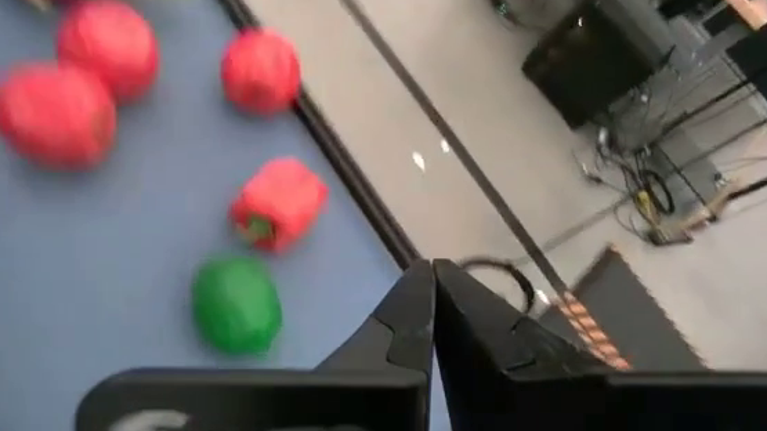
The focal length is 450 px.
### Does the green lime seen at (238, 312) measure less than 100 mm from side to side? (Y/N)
Y.

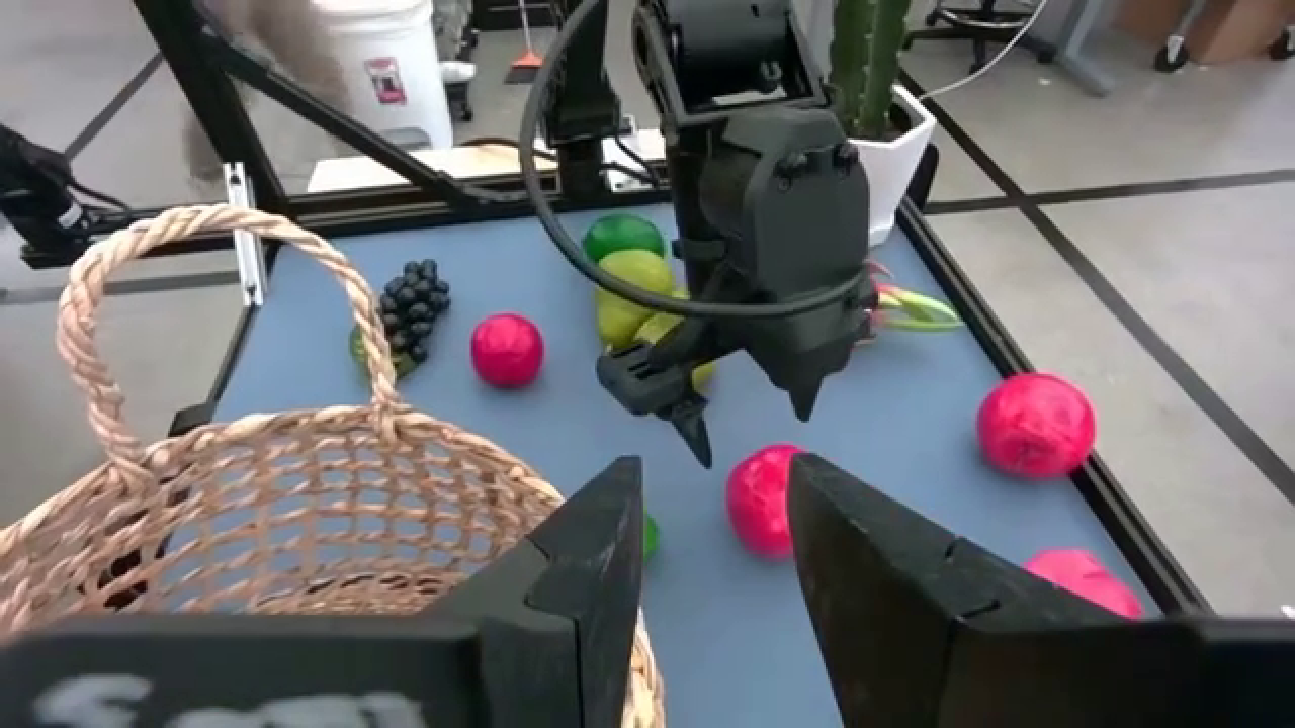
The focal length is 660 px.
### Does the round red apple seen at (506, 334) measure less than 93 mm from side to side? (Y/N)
Y.

